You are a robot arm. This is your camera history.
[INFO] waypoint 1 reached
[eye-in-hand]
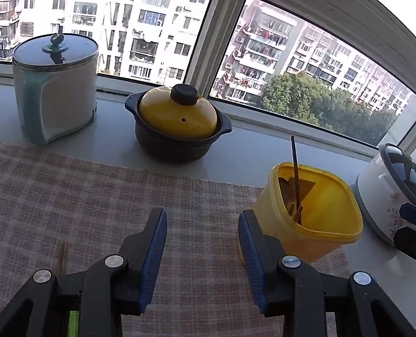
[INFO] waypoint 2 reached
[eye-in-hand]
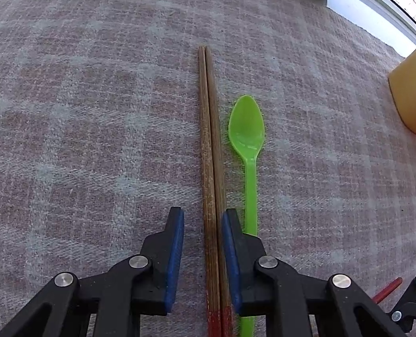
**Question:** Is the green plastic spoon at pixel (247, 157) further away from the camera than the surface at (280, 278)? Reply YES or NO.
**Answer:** YES

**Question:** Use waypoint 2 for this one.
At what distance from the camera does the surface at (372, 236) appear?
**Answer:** The camera is 6.7 in from the surface at (372, 236).

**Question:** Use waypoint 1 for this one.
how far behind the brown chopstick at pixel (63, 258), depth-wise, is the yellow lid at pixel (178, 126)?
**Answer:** The yellow lid at pixel (178, 126) sits 4.9 in further back.

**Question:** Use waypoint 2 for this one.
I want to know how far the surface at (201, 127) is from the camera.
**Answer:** The surface at (201, 127) sits about 5.9 in away.

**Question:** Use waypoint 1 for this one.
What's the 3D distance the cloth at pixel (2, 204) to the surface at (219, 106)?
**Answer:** Best guess: 20.8 in.

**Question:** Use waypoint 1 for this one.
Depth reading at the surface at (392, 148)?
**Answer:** Its depth is about 20.5 in.

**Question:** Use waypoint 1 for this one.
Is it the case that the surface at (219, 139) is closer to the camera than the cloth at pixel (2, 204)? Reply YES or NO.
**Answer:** NO

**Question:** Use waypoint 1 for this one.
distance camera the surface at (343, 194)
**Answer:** It's about 13.0 in away.

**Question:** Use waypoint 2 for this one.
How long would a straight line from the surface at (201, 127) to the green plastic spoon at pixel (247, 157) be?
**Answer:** About 1.3 in.

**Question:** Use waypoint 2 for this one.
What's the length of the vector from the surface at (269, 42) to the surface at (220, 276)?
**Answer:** They're about 7.5 in apart.

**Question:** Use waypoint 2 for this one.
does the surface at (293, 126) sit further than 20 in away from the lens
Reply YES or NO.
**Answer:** NO

